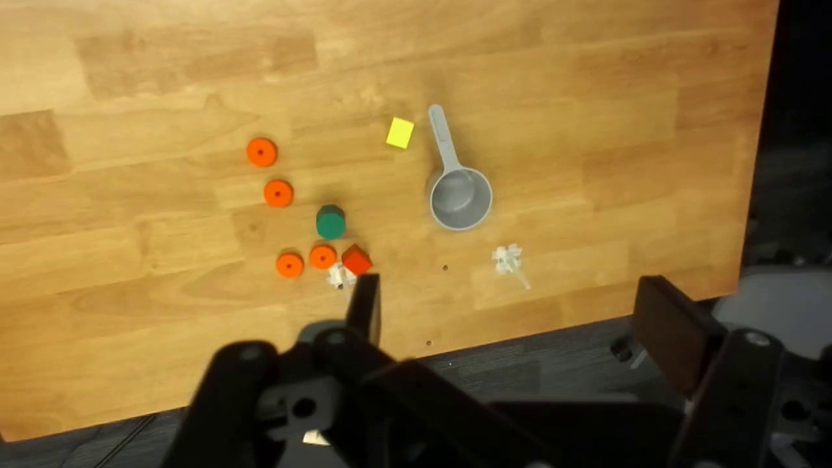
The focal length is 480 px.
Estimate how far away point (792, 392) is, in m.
0.11
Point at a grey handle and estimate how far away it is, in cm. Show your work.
Pixel: (452, 164)
Edge pixels: (434, 105), (452, 170)
Apparent size = sqrt((452 - 434)^2 + (170 - 105)^2) = 67 px
Physical size ≈ 8.5 cm
Depth = focal length * physical size / apparent size = 480 * 8.5 / 67 = 60.9 cm
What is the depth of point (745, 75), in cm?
70.6
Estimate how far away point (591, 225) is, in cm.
75.2
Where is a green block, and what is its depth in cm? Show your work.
Pixel: (330, 221)
Edge pixels: (330, 205), (330, 239)
Apparent size = 239 - 205 = 34 px
Physical size ≈ 4.6 cm
Depth = focal length * physical size / apparent size = 480 * 4.6 / 34 = 64.9 cm
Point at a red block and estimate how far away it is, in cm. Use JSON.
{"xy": [356, 262], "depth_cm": 66.2}
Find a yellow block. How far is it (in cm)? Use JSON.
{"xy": [400, 132], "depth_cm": 61.9}
